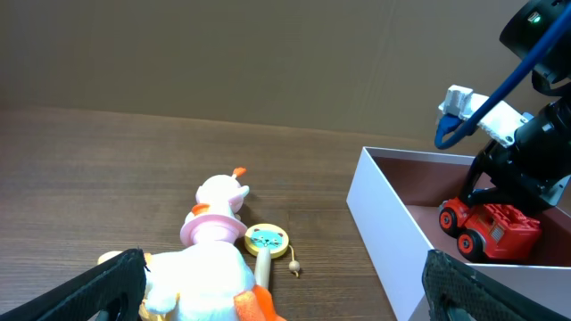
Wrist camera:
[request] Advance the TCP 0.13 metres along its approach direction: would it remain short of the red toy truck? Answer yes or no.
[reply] yes
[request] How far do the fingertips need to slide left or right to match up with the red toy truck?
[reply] right 0.240 metres
